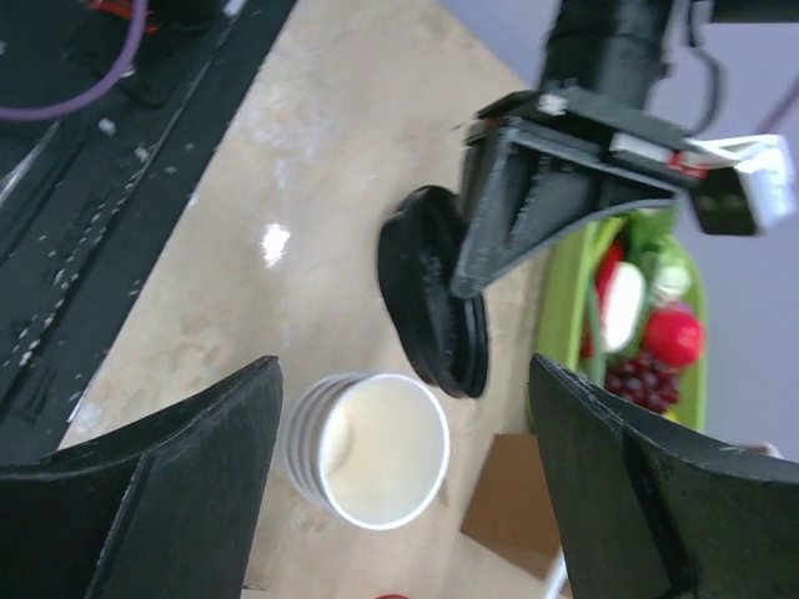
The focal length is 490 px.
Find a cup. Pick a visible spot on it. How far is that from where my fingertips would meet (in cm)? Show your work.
Where the fingertips would meet: at (404, 366), depth ≈ 14.9 cm
Cup: at (362, 448), depth ≈ 33.9 cm
Ahead = object depth - fingertip depth = 33.9 - 14.9 = 19.0 cm
Right of the fingertips ≈ -3.1 cm
Down from the fingertips ≈ 8.0 cm
Total distance = √(ahead² + right² + down²) = √(19.0² + (-3.1)² + 8.0²) = 20.8 cm
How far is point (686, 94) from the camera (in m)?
0.682
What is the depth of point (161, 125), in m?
0.399
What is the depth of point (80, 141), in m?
0.361
